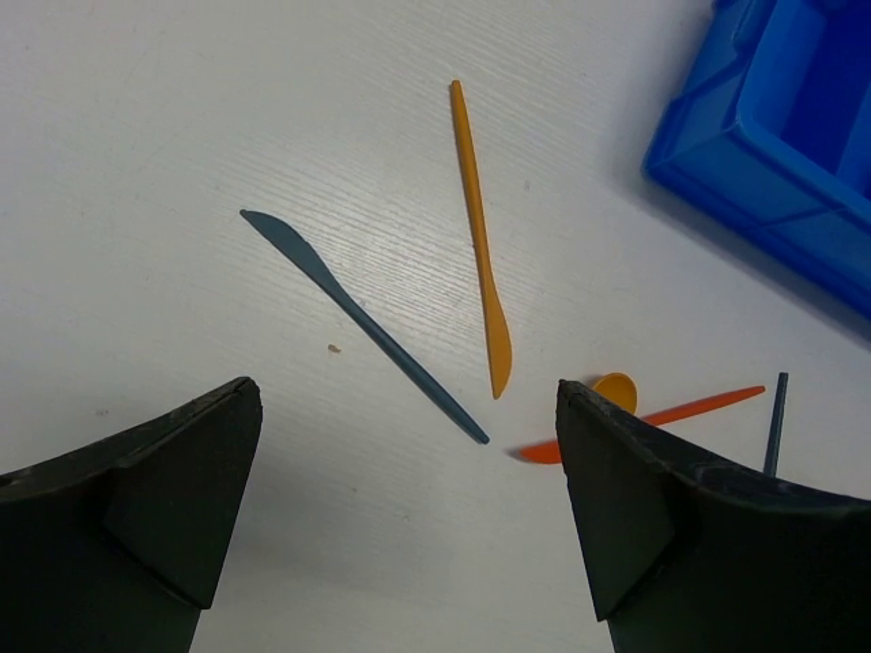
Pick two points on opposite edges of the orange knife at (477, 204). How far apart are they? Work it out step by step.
Real span ~ 18.5 cm
Edge pixels: (460, 82), (504, 389)
Span in the image = sqrt((504 - 460)**2 + (389 - 82)**2) = 310 px
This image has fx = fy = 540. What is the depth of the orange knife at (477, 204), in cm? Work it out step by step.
Depth = focal length * real span / span in the image = 540 * 18.5 / 310 = 32.2 cm
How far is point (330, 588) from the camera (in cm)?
29.3
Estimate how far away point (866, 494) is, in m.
0.384
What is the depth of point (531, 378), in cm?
32.4
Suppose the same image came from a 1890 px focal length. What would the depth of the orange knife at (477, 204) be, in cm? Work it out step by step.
Depth = focal length * real span / span in the image = 1890 * 18.5 / 310 = 112.8 cm
